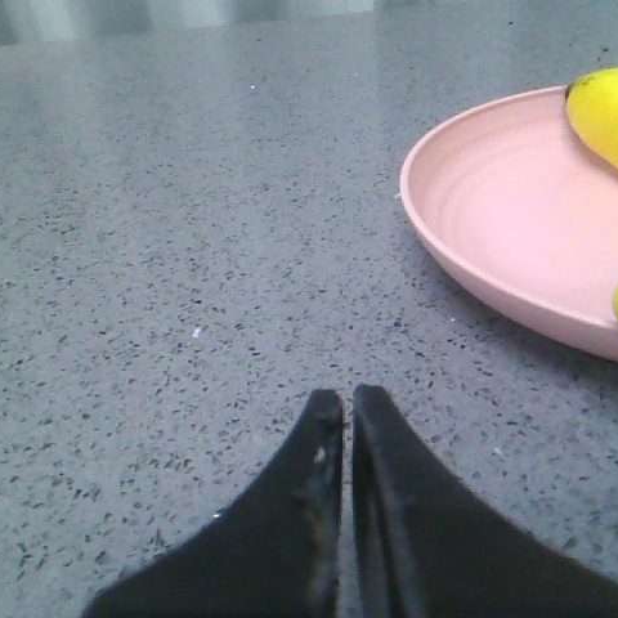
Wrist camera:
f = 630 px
Give the straight-line distance between the plate at pixel (510, 219) and the tool tip. Give it in cm. Format: JSON
Answer:
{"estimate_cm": 17.5}
